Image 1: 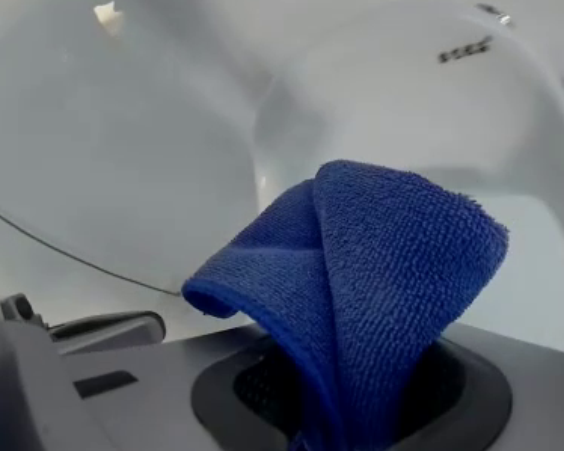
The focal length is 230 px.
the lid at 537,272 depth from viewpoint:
99 mm.
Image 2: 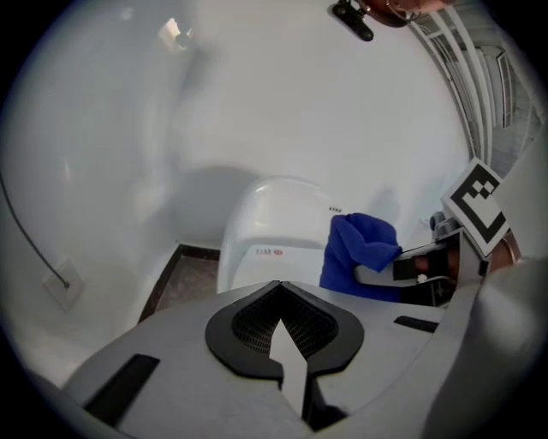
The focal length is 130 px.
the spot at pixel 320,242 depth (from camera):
428 mm.
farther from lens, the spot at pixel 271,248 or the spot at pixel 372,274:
The spot at pixel 271,248.
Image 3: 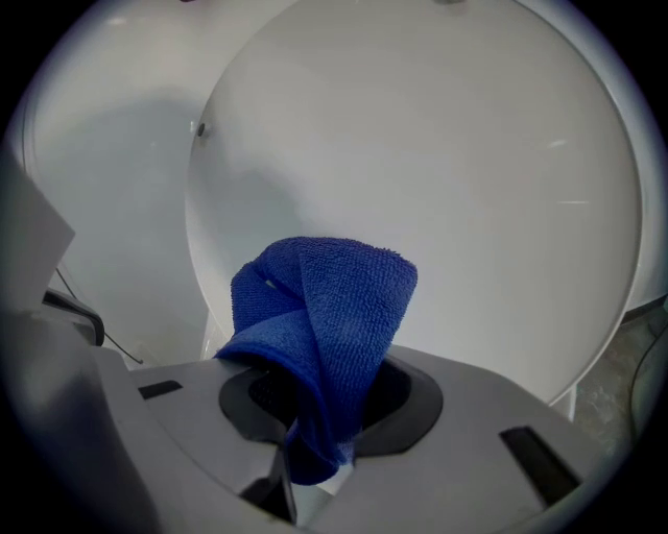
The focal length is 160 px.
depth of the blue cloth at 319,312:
83 mm.
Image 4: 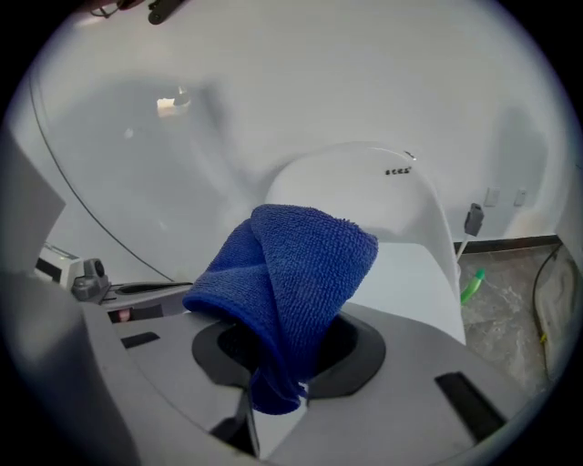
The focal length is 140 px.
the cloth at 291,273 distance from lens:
80 mm.
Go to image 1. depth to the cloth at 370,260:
75 mm.
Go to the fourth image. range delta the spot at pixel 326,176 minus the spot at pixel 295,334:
210 mm.
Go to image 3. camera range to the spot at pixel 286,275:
103 mm.
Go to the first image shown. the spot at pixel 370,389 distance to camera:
69 mm.
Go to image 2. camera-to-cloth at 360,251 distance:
125 mm.
